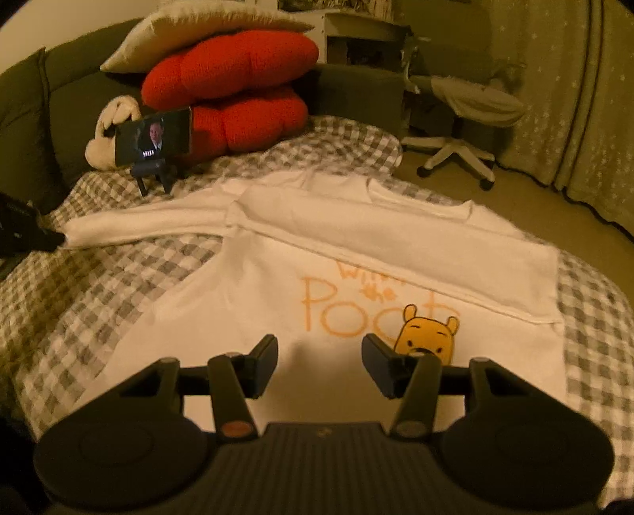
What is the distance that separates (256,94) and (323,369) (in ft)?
1.716

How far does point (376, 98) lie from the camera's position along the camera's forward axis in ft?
1.847

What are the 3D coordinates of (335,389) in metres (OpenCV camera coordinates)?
(0.008, 0.081, 0.195)

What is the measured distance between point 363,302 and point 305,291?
0.167 feet

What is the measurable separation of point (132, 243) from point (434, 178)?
4.326ft

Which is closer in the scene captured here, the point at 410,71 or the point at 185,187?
the point at 185,187

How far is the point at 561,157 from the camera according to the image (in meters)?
1.201

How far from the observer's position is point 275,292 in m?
0.257

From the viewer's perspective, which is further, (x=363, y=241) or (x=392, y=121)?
(x=392, y=121)

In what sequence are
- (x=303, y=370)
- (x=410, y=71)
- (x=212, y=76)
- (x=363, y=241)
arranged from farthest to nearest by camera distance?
(x=410, y=71) → (x=212, y=76) → (x=363, y=241) → (x=303, y=370)

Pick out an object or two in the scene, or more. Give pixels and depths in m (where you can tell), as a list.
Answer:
- small stand (154,168): 0.390 m
- plush toy (102,151): 0.483 m
- white sweatshirt (246,293): 0.255 m
- office chair (468,115): 0.997 m
- checked bedspread (99,285): 0.266 m
- curtain (586,99)

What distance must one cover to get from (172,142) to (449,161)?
1486 mm

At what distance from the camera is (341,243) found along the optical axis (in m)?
0.293

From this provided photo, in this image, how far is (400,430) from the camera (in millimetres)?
56

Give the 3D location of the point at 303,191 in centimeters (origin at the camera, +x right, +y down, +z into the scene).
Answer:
(-2.5, -9.8, 34.5)

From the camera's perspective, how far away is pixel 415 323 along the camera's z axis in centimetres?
23.4

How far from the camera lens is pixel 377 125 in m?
0.616

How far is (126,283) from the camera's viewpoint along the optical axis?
0.864ft
